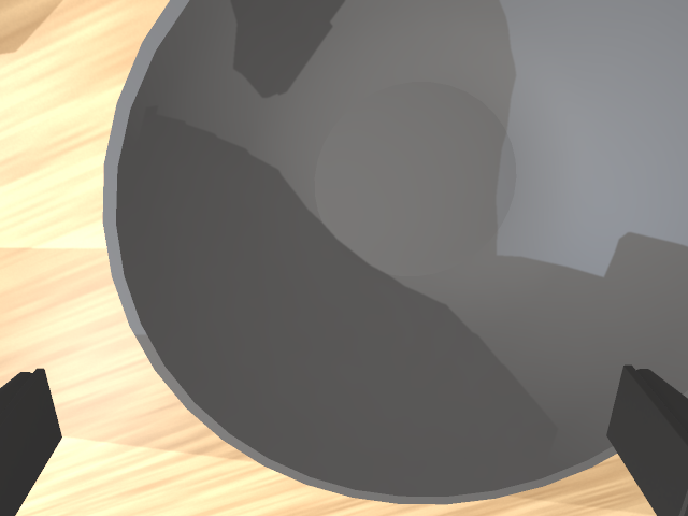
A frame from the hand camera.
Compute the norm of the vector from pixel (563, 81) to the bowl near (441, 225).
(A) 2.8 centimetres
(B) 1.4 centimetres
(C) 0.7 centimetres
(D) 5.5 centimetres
(D)
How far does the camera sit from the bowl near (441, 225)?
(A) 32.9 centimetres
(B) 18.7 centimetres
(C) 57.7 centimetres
(B)
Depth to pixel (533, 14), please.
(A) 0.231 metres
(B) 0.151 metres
(B)
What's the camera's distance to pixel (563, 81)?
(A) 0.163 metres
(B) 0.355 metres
(A)
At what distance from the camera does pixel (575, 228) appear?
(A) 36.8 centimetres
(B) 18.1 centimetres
(B)
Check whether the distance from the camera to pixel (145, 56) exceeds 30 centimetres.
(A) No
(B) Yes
(A)
